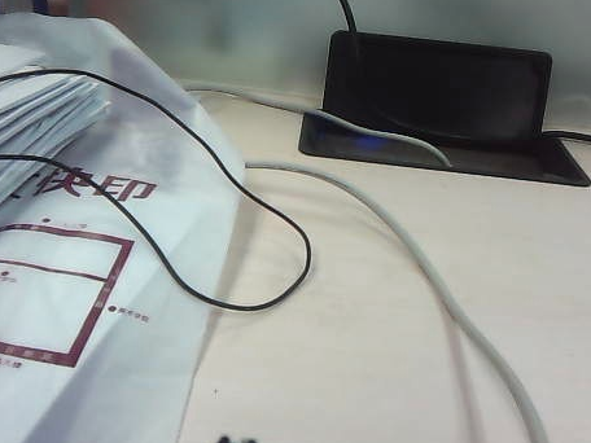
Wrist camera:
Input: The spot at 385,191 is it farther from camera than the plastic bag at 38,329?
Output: Yes
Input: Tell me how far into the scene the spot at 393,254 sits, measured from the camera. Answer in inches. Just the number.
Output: 16.3
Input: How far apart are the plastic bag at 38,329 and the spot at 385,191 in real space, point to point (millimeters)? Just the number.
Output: 298
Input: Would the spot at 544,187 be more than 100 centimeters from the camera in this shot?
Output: No
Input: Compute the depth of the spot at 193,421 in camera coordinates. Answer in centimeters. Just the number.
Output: 28.1
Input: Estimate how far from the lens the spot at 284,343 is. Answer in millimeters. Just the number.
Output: 330
